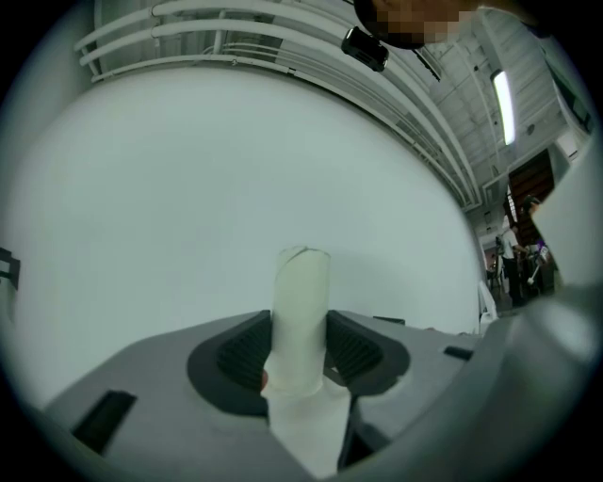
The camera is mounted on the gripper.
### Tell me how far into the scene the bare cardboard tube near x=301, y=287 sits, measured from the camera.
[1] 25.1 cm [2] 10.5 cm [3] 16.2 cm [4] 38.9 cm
2

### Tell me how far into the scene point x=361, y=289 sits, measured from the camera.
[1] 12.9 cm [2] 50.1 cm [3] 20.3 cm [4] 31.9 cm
4

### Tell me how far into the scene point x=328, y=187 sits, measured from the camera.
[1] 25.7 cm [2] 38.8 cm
2

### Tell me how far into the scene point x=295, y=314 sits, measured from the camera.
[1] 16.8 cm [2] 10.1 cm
2

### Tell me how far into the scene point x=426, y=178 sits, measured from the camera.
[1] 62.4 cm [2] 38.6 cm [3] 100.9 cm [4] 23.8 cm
3

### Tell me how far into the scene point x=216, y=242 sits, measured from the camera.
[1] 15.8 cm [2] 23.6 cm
2

